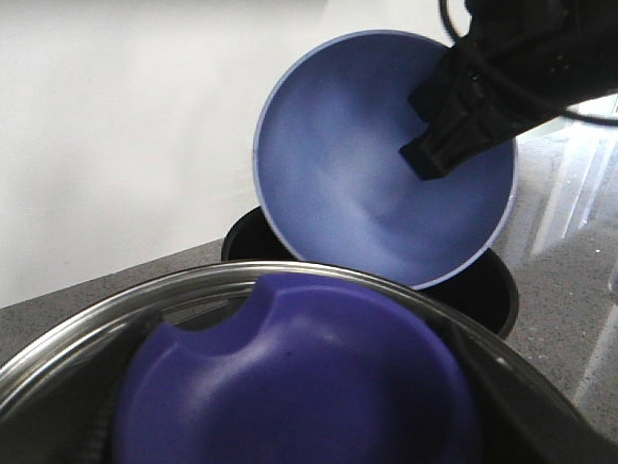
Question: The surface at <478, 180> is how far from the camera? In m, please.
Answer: 0.327 m

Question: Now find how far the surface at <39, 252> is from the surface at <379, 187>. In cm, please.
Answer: 29.4 cm

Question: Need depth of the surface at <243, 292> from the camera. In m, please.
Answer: 0.176 m

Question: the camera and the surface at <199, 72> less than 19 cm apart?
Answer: no

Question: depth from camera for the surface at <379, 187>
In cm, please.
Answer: 34.8 cm

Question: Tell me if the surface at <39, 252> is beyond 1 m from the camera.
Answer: no

